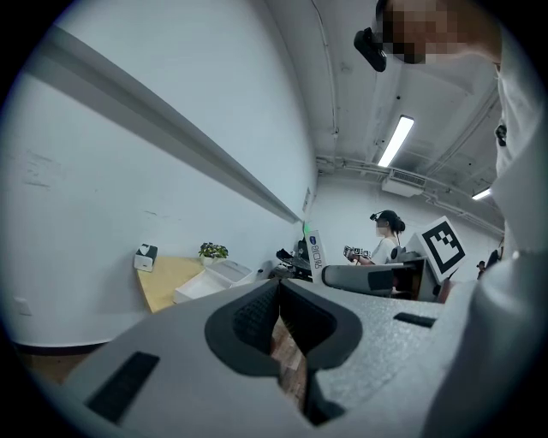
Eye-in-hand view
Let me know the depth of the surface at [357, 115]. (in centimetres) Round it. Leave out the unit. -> 162
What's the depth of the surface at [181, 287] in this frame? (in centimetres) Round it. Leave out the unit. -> 39
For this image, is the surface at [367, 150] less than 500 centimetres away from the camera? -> Yep
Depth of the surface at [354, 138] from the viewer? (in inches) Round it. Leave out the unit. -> 84
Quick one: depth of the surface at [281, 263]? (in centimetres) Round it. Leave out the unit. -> 267
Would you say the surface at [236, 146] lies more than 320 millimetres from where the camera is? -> Yep
